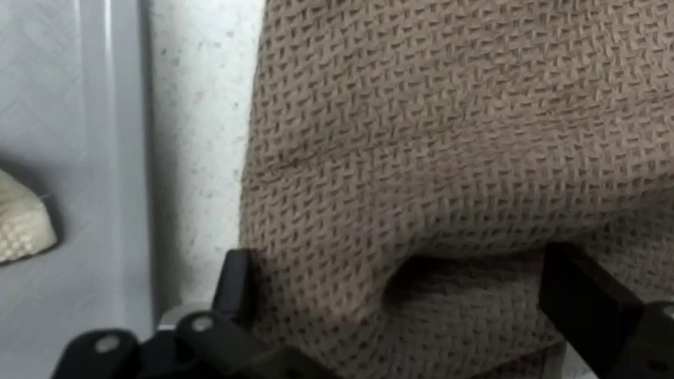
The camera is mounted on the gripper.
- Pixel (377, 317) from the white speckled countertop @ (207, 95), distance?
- 0.088 m
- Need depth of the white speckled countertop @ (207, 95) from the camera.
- 0.173 m
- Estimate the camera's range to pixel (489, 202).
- 0.149 m
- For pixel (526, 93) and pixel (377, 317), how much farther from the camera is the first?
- 0.022 m
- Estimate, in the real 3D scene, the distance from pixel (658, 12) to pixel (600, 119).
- 0.037 m
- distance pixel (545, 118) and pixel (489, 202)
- 0.038 m
